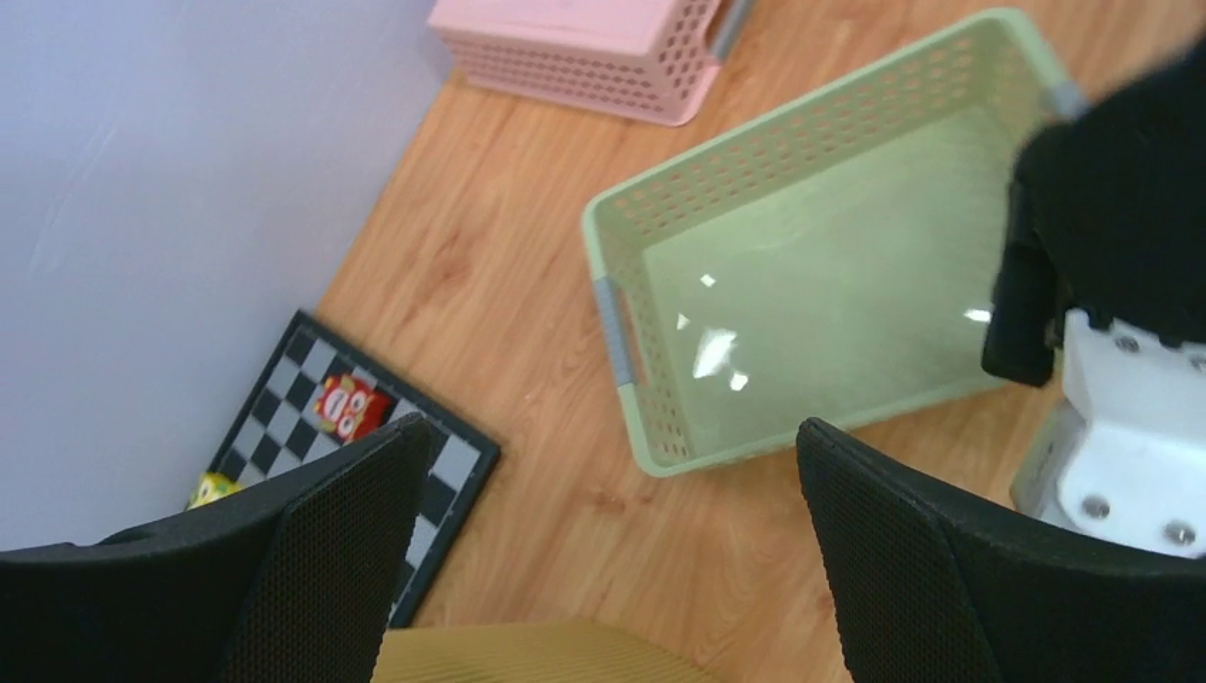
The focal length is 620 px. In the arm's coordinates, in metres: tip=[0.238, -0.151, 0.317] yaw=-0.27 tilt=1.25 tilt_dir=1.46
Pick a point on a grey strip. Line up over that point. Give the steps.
Grey strip: at (605, 288)
Where the gripper would land: (814, 516)
Gap right in the picture ~ -0.115 m
Gap up in the picture ~ 0.151 m
Picture right, in the arm's axes = (cos(yaw), sin(yaw)) = (cos(-0.27), sin(-0.27)) = (0.964, -0.267)
Picture up, in the arm's axes = (-sin(yaw), cos(yaw)) = (0.267, 0.964)
Move = gap right * picture right + gap up * picture up = -0.115 * (0.964, -0.267) + 0.151 * (0.267, 0.964) = (-0.071, 0.176) m
Target = tip + move = (0.238, -0.151) + (-0.071, 0.176) = (0.167, 0.025) m
Distance to move = sqrt((-0.071)**2 + 0.176**2) = 0.190 m
Lined up to begin with (within 0.02 m)? 0.190 >= 0.02, so no
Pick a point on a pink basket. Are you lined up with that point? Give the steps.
Pink basket: at (622, 57)
Where the gripper would land: (814, 516)
Gap right in the picture ~ -0.102 m
Gap up in the picture ~ 0.349 m
Picture right, in the arm's axes = (cos(yaw), sin(yaw)) = (cos(-0.27), sin(-0.27)) = (0.964, -0.267)
Picture up, in the arm's axes = (-sin(yaw), cos(yaw)) = (0.267, 0.964)
Move = gap right * picture right + gap up * picture up = -0.102 * (0.964, -0.267) + 0.349 * (0.267, 0.964) = (-0.005, 0.364) m
Target = tip + move = (0.238, -0.151) + (-0.005, 0.364) = (0.233, 0.213) m
Distance to move = sqrt((-0.005)**2 + 0.364**2) = 0.364 m
Lined up (within 0.02 m)? 0.364 >= 0.02, so no
